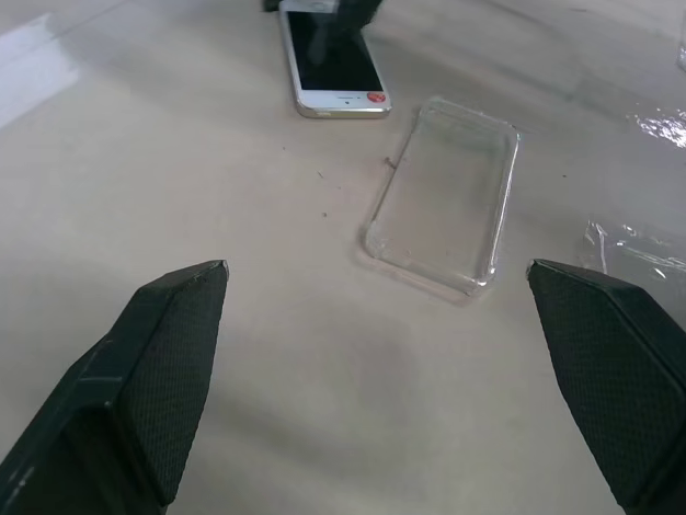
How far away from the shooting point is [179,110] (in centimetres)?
21.9

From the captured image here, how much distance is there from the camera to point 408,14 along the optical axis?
0.32 m

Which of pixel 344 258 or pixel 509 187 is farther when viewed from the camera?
pixel 509 187

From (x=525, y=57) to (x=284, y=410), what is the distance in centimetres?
30.4

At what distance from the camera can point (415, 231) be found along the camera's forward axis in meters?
0.20

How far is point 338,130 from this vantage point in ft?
0.78

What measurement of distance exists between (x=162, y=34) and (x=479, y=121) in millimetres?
195

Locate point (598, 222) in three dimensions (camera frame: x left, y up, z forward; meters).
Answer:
(-0.136, 0.018, 0.227)

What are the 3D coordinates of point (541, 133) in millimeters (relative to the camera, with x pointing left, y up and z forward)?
(-122, 77, 264)

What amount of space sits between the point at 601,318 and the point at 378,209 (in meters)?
0.14

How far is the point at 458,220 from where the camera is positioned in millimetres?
210

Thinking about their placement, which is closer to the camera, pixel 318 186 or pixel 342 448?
pixel 342 448

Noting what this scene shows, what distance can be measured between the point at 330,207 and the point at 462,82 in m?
0.15

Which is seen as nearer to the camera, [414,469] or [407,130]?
[414,469]

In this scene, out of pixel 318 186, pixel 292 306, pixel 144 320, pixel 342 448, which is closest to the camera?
pixel 144 320

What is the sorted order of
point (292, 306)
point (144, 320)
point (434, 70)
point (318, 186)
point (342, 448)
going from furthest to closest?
point (434, 70)
point (318, 186)
point (292, 306)
point (342, 448)
point (144, 320)

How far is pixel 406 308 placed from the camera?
17.5cm

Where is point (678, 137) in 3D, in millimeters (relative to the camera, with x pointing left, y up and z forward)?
(-224, 80, 285)

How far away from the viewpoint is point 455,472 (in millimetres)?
136

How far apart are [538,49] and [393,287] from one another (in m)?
0.26

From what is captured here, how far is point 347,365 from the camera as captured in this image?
0.15 metres

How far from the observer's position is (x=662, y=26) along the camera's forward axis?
0.38m

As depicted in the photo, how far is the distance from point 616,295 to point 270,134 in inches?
7.33
